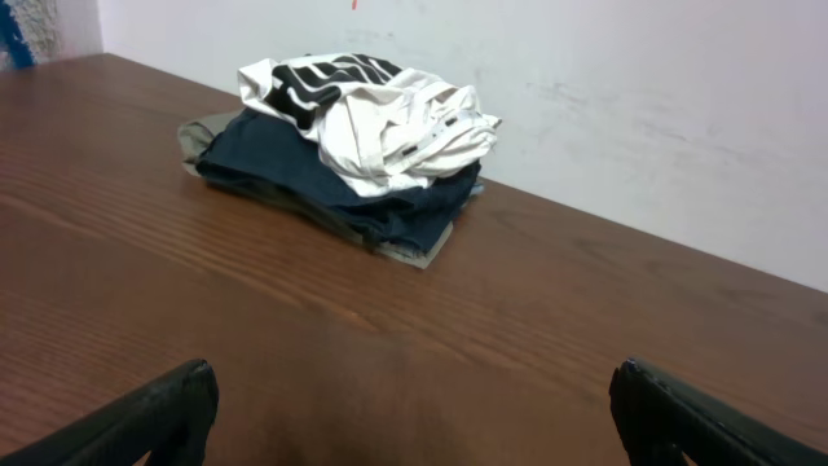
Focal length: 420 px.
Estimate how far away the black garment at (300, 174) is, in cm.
39.7
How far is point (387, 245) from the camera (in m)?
0.396
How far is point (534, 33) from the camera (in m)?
0.513
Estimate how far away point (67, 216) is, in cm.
33.1
